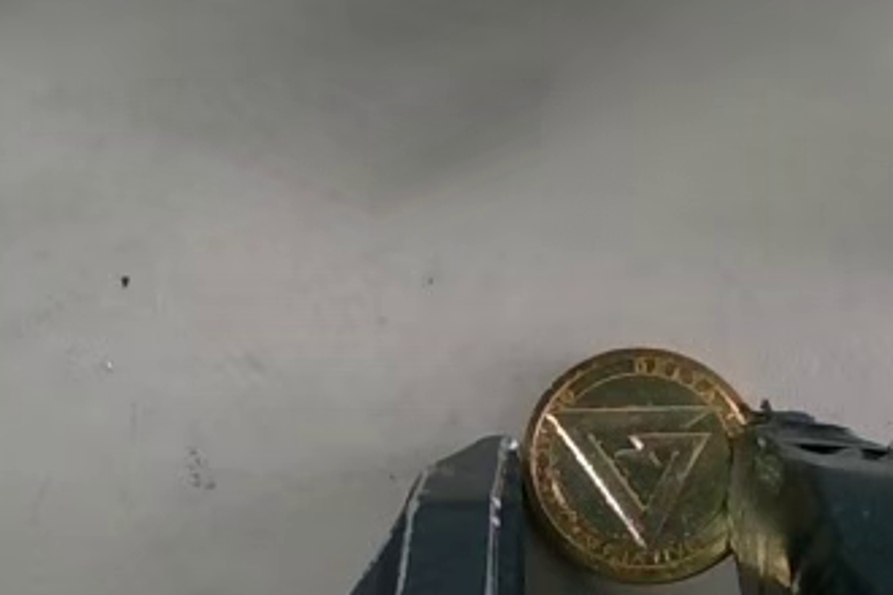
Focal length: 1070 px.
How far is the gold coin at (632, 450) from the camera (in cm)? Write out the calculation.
Actual span ≈ 2.2 cm
Edges: (614, 578), (647, 351)
Span in pixels = √((647 − 614)² + (578 − 351)²) = 229 px
Distance = focal length × actual span ÷ span in pixels = 1070 × 2.2 ÷ 229 = 10.3 cm
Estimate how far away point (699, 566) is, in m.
0.098
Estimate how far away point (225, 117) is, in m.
0.122
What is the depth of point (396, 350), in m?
0.111
